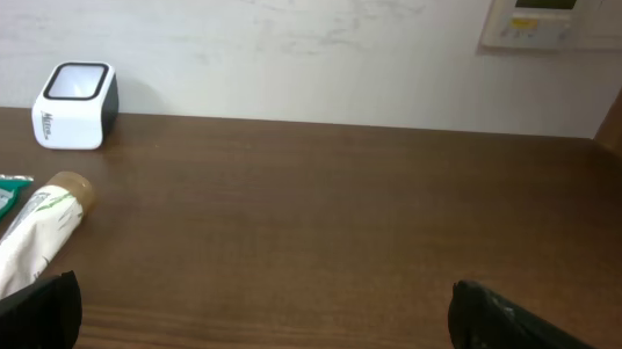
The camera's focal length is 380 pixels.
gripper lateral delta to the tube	left by 177 millimeters
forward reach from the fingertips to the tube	210 millimeters
